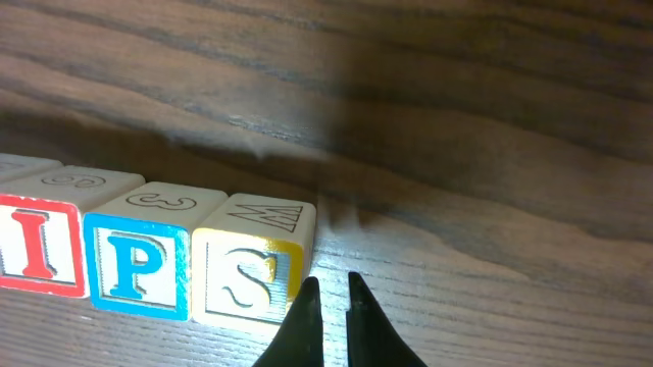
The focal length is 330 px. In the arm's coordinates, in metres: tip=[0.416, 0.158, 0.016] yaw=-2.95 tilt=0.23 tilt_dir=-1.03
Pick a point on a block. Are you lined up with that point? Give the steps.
Block: pixel (46, 199)
Where the gripper would land: (328, 265)
Offset right in the image ≈ -0.074 m
Offset up in the image ≈ 0.031 m
Image right, in the arm's axes = (cos(yaw), sin(yaw)) = (cos(-2.95), sin(-2.95)) = (-0.982, -0.190)
Image up, in the arm's axes = (-sin(yaw), cos(yaw)) = (0.190, -0.982)
Move = offset right × image right + offset up × image up = -0.074 × (-0.982, -0.190) + 0.031 × (0.190, -0.982) = (0.079, -0.016) m
Goal = tip + move = (0.416, 0.158) + (0.079, -0.016) = (0.495, 0.142) m
Length of the move = √(0.079² + (-0.016)²) = 0.081 m
Lined up (within 0.02 m)? 0.081 ≥ 0.02, so no
